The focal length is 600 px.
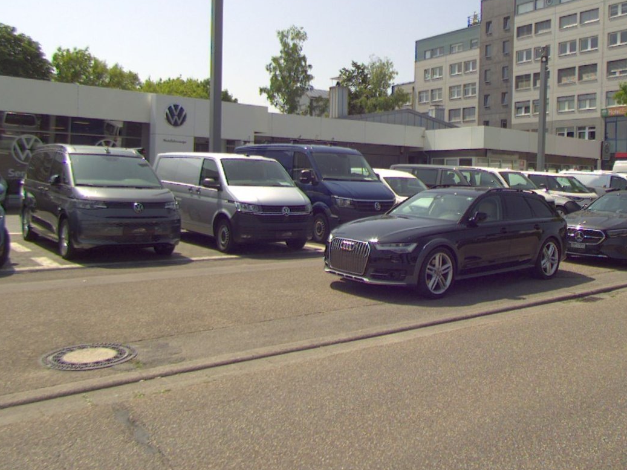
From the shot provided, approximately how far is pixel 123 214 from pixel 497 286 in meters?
6.14

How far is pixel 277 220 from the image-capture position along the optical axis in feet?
38.3

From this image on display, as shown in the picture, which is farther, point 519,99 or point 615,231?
point 519,99

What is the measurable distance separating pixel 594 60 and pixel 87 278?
6462 cm

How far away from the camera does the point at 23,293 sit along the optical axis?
7776 mm

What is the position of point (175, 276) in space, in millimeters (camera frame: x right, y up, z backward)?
(-2043, -583, -9205)

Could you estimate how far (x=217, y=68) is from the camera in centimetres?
1678

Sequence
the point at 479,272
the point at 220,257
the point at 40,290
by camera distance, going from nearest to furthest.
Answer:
the point at 40,290 → the point at 479,272 → the point at 220,257

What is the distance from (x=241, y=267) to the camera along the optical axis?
1008cm

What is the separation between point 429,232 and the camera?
8077 millimetres

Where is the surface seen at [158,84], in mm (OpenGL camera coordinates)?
(-18958, 17889, -74222)

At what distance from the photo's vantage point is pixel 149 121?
78.9 feet

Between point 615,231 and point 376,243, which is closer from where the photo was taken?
point 376,243

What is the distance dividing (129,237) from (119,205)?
0.62 m

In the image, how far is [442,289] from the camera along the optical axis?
26.9 feet

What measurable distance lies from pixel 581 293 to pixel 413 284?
286 centimetres

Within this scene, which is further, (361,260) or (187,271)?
(187,271)

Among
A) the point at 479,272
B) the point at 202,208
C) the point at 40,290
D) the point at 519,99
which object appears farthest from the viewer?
the point at 519,99

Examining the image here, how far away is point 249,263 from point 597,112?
60732mm

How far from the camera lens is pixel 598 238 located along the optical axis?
11449 mm

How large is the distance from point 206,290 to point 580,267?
280 inches

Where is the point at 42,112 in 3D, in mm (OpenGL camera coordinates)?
(-9601, 4227, -21821)

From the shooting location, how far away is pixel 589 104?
204 ft
